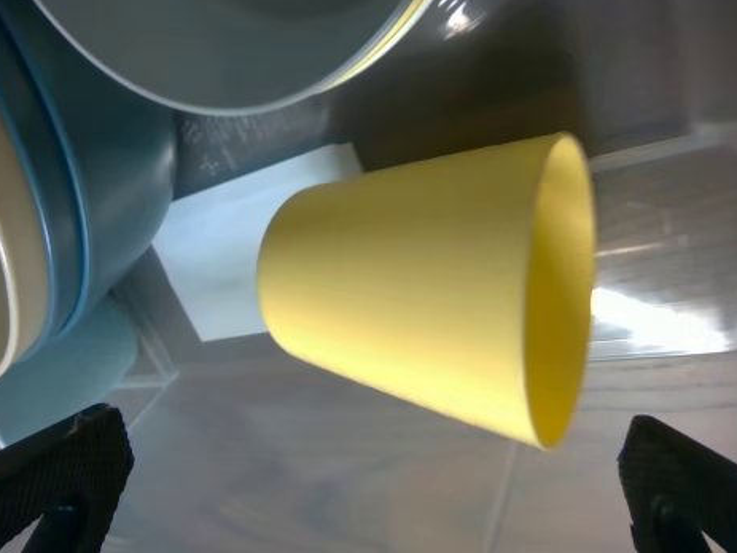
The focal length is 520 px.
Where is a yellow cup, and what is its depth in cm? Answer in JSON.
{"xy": [427, 257], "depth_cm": 11.6}
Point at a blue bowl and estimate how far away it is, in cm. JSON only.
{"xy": [112, 125], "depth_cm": 14.8}
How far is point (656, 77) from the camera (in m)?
0.14
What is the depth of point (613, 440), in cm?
20.3
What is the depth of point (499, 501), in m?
0.24
